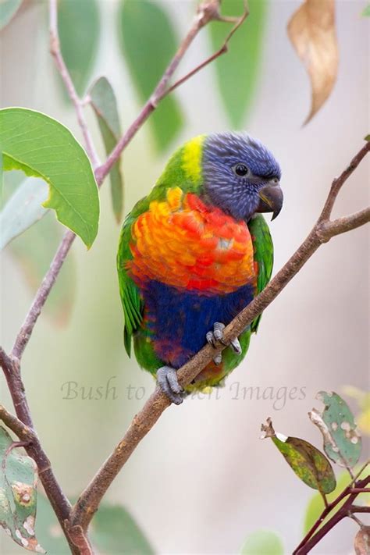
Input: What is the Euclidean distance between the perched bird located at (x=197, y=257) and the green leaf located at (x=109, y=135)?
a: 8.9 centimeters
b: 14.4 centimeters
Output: a: 8.9 centimeters
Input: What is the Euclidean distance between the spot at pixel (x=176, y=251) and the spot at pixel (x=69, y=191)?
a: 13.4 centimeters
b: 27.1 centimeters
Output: a: 13.4 centimeters
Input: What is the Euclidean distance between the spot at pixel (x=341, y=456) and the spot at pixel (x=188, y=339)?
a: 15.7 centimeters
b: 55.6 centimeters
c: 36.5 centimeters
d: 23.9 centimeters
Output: a: 15.7 centimeters
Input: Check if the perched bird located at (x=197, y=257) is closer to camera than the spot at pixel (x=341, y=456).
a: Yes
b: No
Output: b: No
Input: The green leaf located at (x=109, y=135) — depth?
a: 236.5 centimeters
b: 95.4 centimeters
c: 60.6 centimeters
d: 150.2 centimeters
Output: c: 60.6 centimeters
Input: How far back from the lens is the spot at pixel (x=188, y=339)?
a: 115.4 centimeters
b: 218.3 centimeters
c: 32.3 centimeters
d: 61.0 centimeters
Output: d: 61.0 centimeters
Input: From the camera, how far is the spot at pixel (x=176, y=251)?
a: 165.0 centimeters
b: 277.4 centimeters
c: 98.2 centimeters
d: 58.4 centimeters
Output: d: 58.4 centimeters
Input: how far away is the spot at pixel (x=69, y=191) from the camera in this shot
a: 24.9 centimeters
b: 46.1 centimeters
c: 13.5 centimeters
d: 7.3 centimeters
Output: b: 46.1 centimeters
